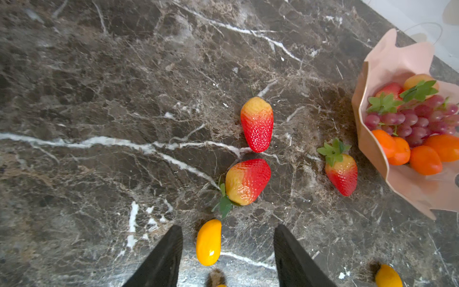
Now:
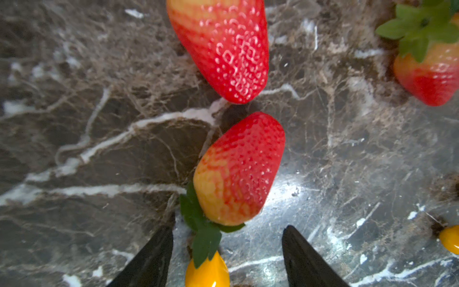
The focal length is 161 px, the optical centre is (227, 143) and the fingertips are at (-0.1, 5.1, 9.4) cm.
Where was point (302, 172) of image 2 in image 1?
[274, 204]
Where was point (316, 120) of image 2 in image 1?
[286, 178]
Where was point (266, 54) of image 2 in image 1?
[270, 137]
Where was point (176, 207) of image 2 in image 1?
[206, 190]
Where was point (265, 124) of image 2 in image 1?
[264, 163]
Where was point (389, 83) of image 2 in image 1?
[323, 176]
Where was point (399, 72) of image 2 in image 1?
[326, 171]
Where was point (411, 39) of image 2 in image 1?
[328, 156]
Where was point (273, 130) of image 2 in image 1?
[266, 167]
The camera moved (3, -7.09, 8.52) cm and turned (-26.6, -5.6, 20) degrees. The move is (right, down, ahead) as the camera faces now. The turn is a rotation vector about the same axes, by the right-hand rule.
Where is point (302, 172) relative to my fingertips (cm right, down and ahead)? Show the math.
Match in image 1: (274, 204)
Lens distortion: small
With the camera's turn undone = (274, 204) rotated by (26.6, 5.6, -20) degrees = (295, 106)
Parallax in y = 106 − 172 = -66 px
Pixels from centre = 106 − 143 = -37 px
Depth = (focal length × move down − pixels from centre × move ahead) / parallax = (161 × (-7.09) − (-37) × 8.52) / (-66) = (-1141.49 − (-315.24)) / (-66) = -826.25 / (-66) = 12.5 cm
Right of the camera ≈ 5.8 cm
Down from the camera ≈ 2.1 cm
Offset = (right, down, depth) − fingertips = (5.8, 2.1, 12.5) − (-0.1, 5.1, 9.4) = (5.9, -3.0, 3.1) cm
Between the fingers? no
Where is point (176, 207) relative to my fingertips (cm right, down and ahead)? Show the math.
Match in image 1: (206, 190)
Lens distortion: small
With the camera's turn undone = (206, 190) rotated by (26.6, 5.6, -20) degrees = (226, 117)
Parallax in y = 117 − 207 = -90 px
Pixels from centre = 117 − 143 = -26 px
Depth = (focal length × move down − pixels from centre × move ahead) / parallax = (161 × (-7.09) − (-26) × 8.52) / (-90) = (-1141.49 − (-221.52)) / (-90) = -919.97 / (-90) = 10.2 cm
Right of the camera ≈ -3.2 cm
Down from the camera ≈ 3.8 cm
Offset = (right, down, depth) − fingertips = (-3.2, 3.8, 10.2) − (-0.1, 5.1, 9.4) = (-3.1, -1.3, 0.8) cm
Between the fingers? maybe
